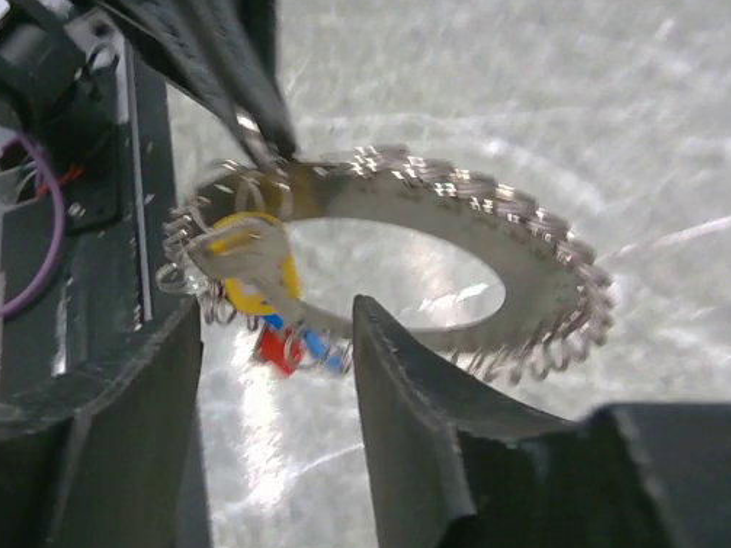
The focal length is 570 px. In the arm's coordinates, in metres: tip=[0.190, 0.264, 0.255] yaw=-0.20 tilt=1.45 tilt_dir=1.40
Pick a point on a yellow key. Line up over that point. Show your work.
Yellow key: at (246, 298)
Going straight down, the gripper lands at: (369, 475)
Offset right in the picture: about -0.012 m
Offset up in the picture: about 0.011 m
Picture right, in the arm's axes = (cos(yaw), sin(yaw)) = (cos(-0.20), sin(-0.20)) = (0.980, -0.199)
Picture up, in the arm's axes = (-sin(yaw), cos(yaw)) = (0.199, 0.980)
Move = offset right * picture right + offset up * picture up = -0.012 * (0.980, -0.199) + 0.011 * (0.199, 0.980) = (-0.010, 0.013) m
New position = tip + move = (0.190, 0.264) + (-0.010, 0.013) = (0.180, 0.277) m
Length of the move = sqrt((-0.010)^2 + 0.013^2) = 0.016 m
Already lined up (within 0.02 m)? 0.016 < 0.02, so yes
